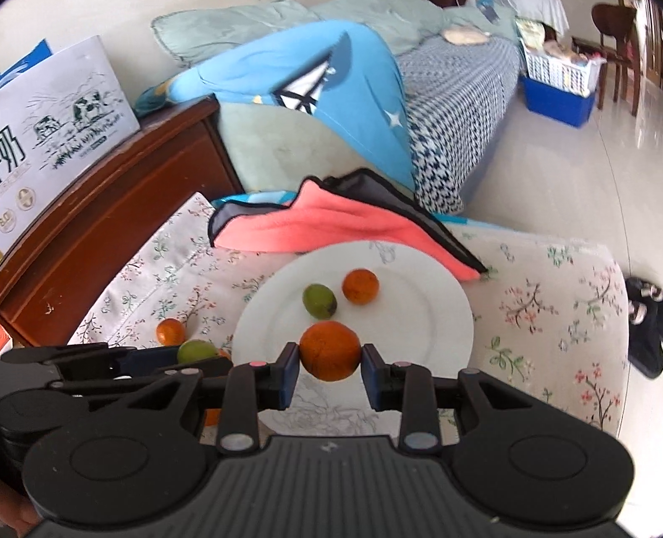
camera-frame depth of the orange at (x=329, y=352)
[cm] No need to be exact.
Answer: Somewhere near 13 centimeters.
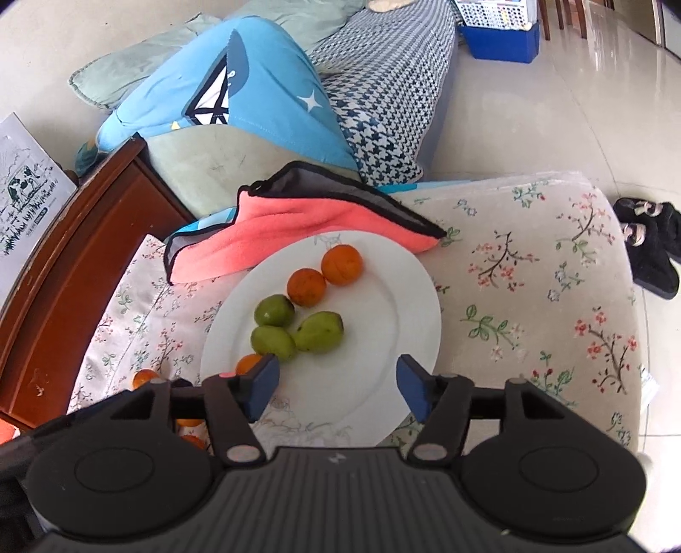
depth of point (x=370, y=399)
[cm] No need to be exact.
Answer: Somewhere near 19 centimeters.
